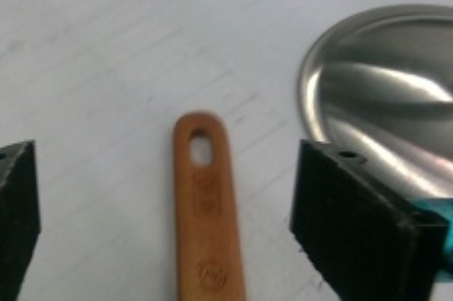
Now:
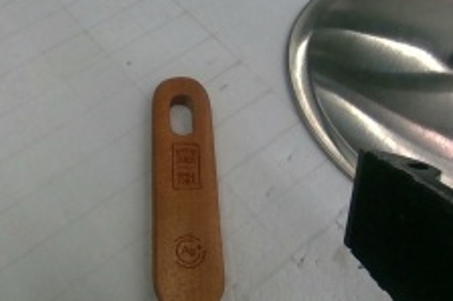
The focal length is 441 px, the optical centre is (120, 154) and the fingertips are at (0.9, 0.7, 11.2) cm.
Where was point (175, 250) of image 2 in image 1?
[198, 274]
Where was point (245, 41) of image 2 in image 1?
[259, 76]
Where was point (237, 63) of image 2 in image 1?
[252, 97]
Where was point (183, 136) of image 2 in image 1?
[202, 166]
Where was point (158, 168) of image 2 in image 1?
[180, 197]
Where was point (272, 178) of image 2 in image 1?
[289, 205]
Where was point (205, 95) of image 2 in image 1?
[222, 128]
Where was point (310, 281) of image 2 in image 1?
out of view
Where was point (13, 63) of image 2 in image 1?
[42, 101]
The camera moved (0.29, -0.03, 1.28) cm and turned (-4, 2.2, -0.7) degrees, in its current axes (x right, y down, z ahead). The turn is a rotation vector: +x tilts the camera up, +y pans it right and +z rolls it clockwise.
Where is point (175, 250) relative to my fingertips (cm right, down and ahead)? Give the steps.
In image 1: (198, 274)
Lens distortion: small
With the camera's turn undone = (198, 274) rotated by (4, -2.2, 0.7) degrees = (178, 242)
Shift in y = 242 - 250 = -8 px, too small to triangulate
Depth ≈ 15.4 cm
Right of the camera = (x - centre x) × depth / focal length = (175 - 120) × 15.4 / 441 = 1.9 cm
Down from the camera = (y - centre y) × depth / focal length = (250 - 154) × 15.4 / 441 = 3.4 cm
From the fingertips = (right, down, depth) - fingertips = (1.9, 3.4, 15.4) - (0.9, 0.7, 11.2) = (1.0, 2.7, 4.2) cm
Would the fingertips close on that exact spot? no
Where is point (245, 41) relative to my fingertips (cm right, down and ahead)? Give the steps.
In image 1: (259, 76)
Lens distortion: small
With the camera's turn undone = (259, 76) rotated by (4, -2.2, 0.7) degrees = (244, 46)
Shift in y = 46 - 41 = 5 px, too small to triangulate
Depth ≈ 21.1 cm
Right of the camera = (x - centre x) × depth / focal length = (245 - 120) × 21.1 / 441 = 6.0 cm
Down from the camera = (y - centre y) × depth / focal length = (41 - 154) × 21.1 / 441 = -5.4 cm
From the fingertips = (right, down, depth) - fingertips = (6.0, -5.4, 21.1) - (0.9, 0.7, 11.2) = (5.1, -6.1, 9.9) cm
Would the fingertips close on that exact spot? no
